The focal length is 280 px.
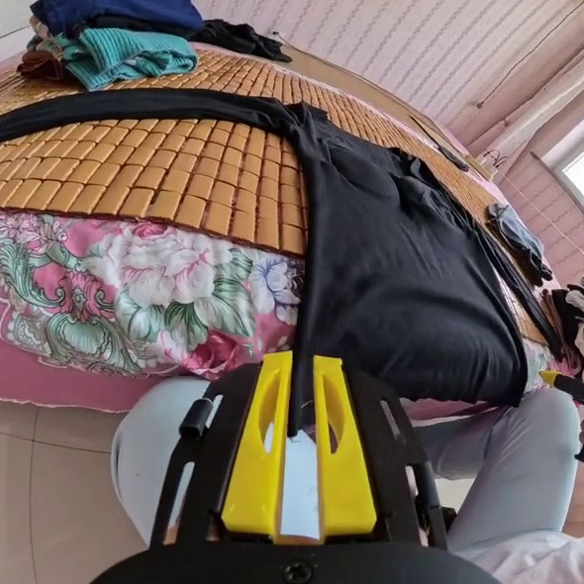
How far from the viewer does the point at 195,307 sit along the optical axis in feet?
0.716

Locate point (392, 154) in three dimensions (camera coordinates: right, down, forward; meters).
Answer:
(0.244, -0.357, 0.648)

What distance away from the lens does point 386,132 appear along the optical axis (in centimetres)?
81.5

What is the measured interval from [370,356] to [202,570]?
24.9cm

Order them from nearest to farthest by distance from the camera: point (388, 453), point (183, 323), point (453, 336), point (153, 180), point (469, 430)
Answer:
point (388, 453) → point (183, 323) → point (153, 180) → point (453, 336) → point (469, 430)

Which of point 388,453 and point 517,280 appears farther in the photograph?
point 517,280

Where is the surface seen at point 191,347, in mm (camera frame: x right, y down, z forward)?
(-82, 43, 215)

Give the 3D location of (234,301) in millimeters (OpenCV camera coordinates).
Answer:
(-48, 7, 231)

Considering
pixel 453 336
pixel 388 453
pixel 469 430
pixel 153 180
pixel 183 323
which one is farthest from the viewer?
pixel 469 430

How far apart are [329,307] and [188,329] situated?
0.412 ft

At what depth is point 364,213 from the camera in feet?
1.215

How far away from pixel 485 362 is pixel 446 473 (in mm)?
425

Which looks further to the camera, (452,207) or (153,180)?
(452,207)

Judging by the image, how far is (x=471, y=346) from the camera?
0.326m

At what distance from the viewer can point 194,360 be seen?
216 mm

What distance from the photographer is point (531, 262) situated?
647 mm

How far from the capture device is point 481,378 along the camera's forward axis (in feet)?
1.083

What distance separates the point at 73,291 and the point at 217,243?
129 mm

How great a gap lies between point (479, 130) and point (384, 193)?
2.458 metres

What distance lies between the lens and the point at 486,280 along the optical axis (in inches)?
17.38

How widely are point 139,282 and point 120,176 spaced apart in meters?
0.138

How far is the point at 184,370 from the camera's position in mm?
220

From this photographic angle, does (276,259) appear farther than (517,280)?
No
